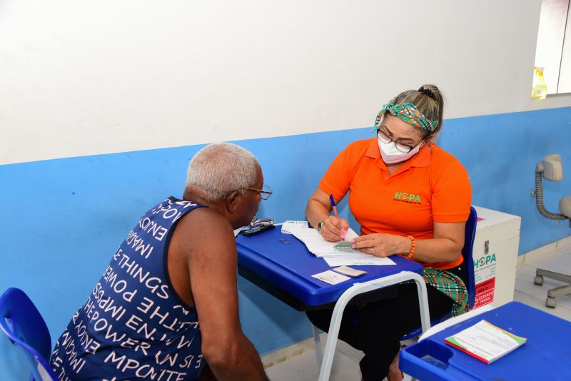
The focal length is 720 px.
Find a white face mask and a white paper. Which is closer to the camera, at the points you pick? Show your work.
White face mask: at (395, 153), depth ≈ 239.0 cm
White paper: at (486, 341), depth ≈ 169.1 cm
Comparison: 169.1 < 239.0
Closer: white paper
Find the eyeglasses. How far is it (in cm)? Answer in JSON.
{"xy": [397, 143], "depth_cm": 238.5}
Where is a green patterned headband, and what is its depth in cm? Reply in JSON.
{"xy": [407, 115], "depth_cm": 234.1}
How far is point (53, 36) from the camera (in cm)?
217.8
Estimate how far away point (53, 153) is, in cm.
223.7
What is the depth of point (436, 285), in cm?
232.9
